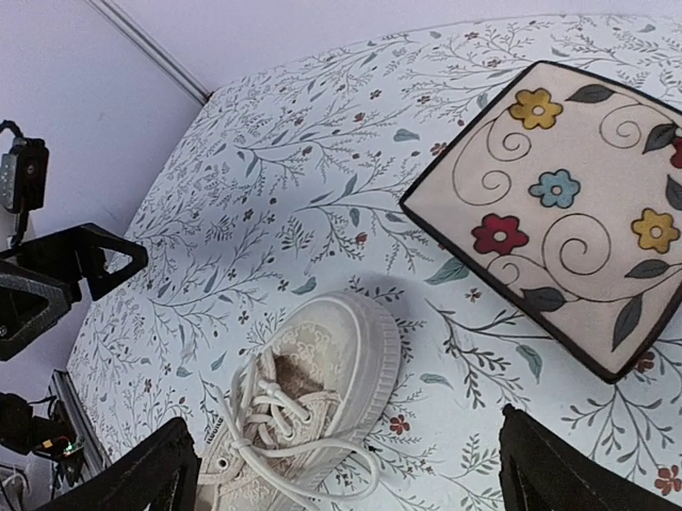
- Camera-wise, the point at (x=458, y=157) or the point at (x=472, y=392), which is closer?
- The point at (x=472, y=392).
- Would the point at (x=558, y=396) be farther from the viewpoint than the point at (x=477, y=367)? Yes or no?
- No.
- how far away is the point at (x=443, y=305) from the camera in this shot
- Roughly 9.8 inches.
- I need to know if the point at (x=548, y=233) is closer than 20 inches to the camera. Yes or no?
- Yes.
